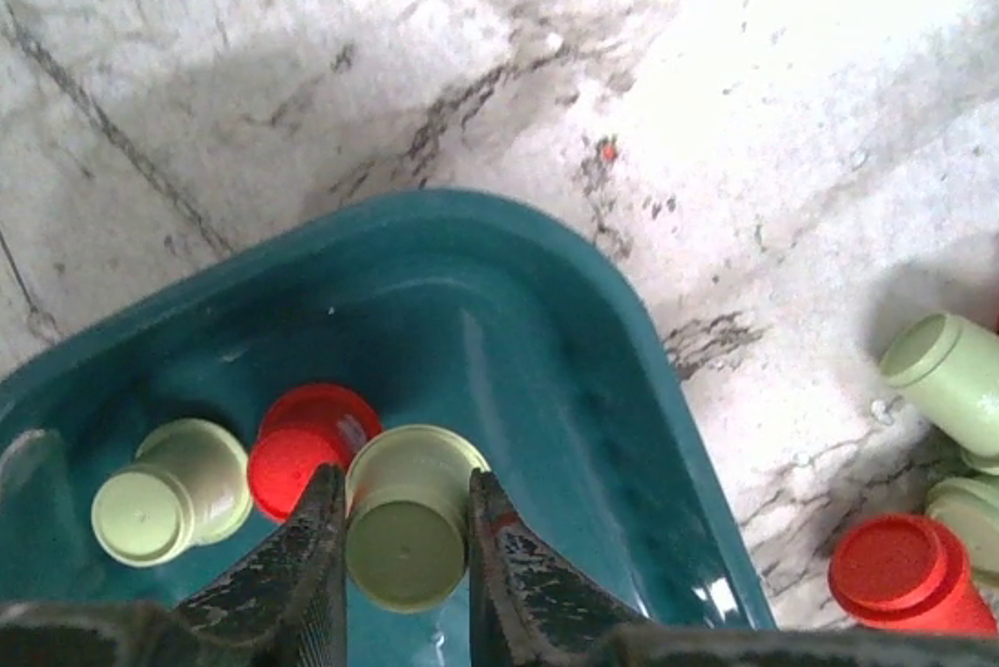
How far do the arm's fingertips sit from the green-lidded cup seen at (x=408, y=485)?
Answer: 2.8 centimetres
